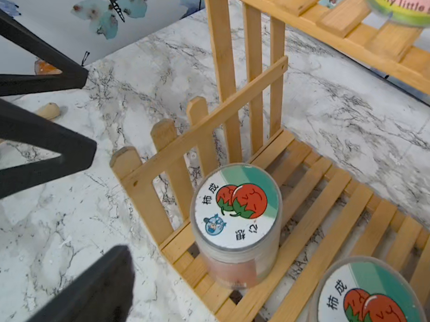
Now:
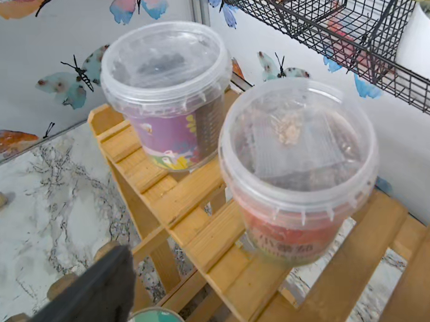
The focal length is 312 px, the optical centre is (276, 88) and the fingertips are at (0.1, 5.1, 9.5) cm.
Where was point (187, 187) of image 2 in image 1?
out of view
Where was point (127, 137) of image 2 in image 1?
out of view
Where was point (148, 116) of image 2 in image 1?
out of view
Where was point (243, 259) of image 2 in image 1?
[372, 30]
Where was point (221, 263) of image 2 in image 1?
[355, 31]
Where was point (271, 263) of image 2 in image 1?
[402, 26]
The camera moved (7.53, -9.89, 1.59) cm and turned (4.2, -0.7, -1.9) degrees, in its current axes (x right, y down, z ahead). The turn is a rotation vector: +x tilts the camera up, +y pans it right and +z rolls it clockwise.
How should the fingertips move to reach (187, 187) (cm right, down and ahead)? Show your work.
Same point in image 1: out of view, so can't triangulate
Estimated depth ≈ 18.7 cm
Right of the camera ≈ -5.4 cm
Down from the camera ≈ 5.6 cm
From the fingertips = (right, down, depth) − fingertips = (-5.4, 5.6, 18.7) − (0.1, 5.1, 9.5) = (-5.5, 0.5, 9.2) cm
Would closing now pinch that exact spot? no
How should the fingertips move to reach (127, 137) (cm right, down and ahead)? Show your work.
Same point in image 1: out of view, so can't triangulate
Estimated depth ≈ 21.3 cm
Right of the camera = (x − centre x) × depth ÷ focal length = (127 − 276) × 21.3 ÷ 312 = -10.2 cm
Down from the camera = (y − centre y) × depth ÷ focal length = (137 − 88) × 21.3 ÷ 312 = 3.3 cm
From the fingertips = (right, down, depth) − fingertips = (-10.2, 3.3, 21.3) − (0.1, 5.1, 9.5) = (-10.3, -1.8, 11.8) cm
Would closing now pinch that exact spot? no
